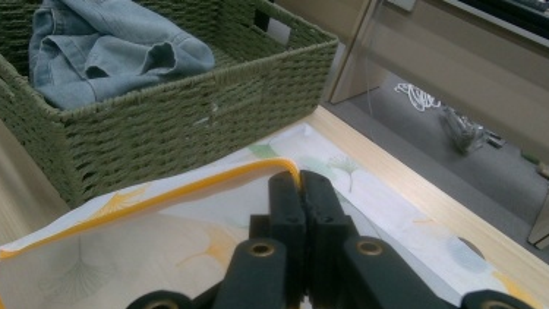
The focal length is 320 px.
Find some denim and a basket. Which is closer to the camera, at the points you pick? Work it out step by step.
Denim: pixel (109, 49), depth ≈ 35.5 cm
Basket: pixel (117, 142), depth ≈ 26.3 cm
Compare the depths: 26.3 < 35.5
Closer: basket
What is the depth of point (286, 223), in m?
0.079
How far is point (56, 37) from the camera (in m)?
0.350
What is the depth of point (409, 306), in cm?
5.3
